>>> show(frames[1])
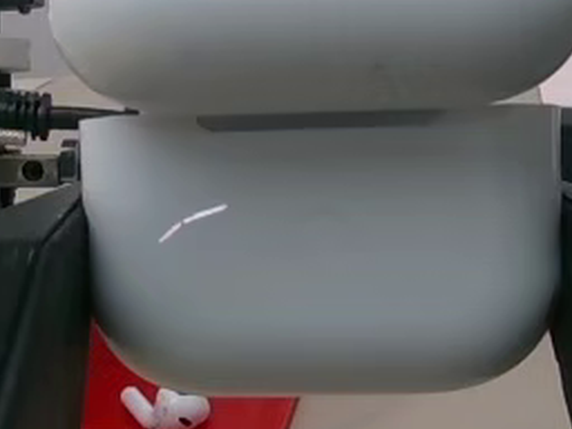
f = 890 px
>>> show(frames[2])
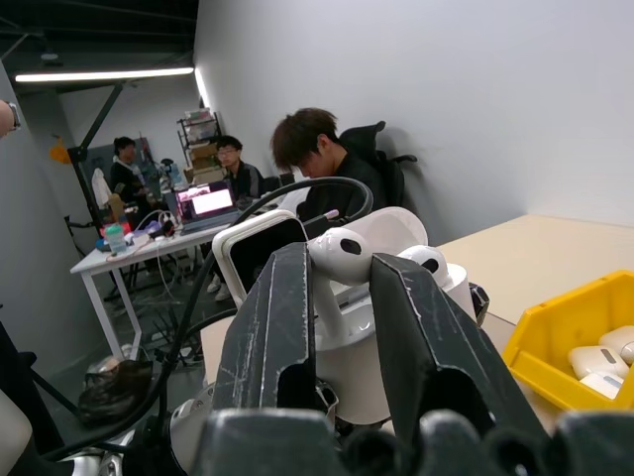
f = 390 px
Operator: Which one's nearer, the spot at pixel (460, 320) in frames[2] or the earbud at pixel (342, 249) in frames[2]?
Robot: The spot at pixel (460, 320) in frames[2]
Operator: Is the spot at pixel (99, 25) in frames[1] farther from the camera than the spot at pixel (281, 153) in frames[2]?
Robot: No
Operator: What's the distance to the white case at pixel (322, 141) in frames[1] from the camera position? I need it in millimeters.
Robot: About 86 mm
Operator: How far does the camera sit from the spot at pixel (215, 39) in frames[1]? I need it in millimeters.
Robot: About 75 mm
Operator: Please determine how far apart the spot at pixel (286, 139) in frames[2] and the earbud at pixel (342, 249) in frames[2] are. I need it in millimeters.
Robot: About 1119 mm
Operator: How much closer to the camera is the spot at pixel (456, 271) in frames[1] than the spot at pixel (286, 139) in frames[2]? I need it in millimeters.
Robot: 1089 mm
